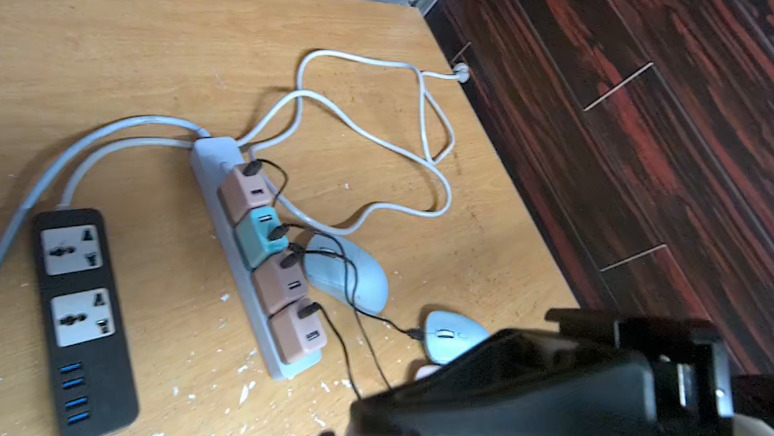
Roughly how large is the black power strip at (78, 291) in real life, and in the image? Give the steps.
True size ≈ 15.6 cm
Edges: (66, 209), (101, 435)
Apparent size = √((101 - 66)² + (435 - 209)²) = 229 px
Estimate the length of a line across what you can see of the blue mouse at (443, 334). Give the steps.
True size ≈ 6.2 cm
Edges: (425, 346), (468, 318)
Apparent size = √((468 - 425)² + (346 - 318)²) = 51 px
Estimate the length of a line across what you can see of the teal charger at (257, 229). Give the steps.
True size ≈ 3.9 cm
Edges: (249, 212), (269, 256)
Apparent size = √((269 - 249)² + (256 - 212)²) = 48 px
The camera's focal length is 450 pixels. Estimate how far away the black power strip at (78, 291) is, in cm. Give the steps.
Depth = focal length · true size / apparent size = 450 · 15.6 / 229 = 30.7 cm
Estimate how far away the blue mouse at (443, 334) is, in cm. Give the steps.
Depth = focal length · true size / apparent size = 450 · 6.2 / 51 = 54.7 cm
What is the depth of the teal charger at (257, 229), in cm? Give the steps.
Depth = focal length · true size / apparent size = 450 · 3.9 / 48 = 36.6 cm
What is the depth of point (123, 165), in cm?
42.0
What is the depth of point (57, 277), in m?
0.326
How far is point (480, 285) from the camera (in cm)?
63.2
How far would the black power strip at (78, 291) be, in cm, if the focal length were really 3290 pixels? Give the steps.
Depth = focal length · true size / apparent size = 3290 · 15.6 / 229 = 224.1 cm
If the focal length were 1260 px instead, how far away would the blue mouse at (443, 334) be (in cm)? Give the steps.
Depth = focal length · true size / apparent size = 1260 · 6.2 / 51 = 153.2 cm
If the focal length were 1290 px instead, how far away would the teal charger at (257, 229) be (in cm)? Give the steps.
Depth = focal length · true size / apparent size = 1290 · 3.9 / 48 = 104.8 cm
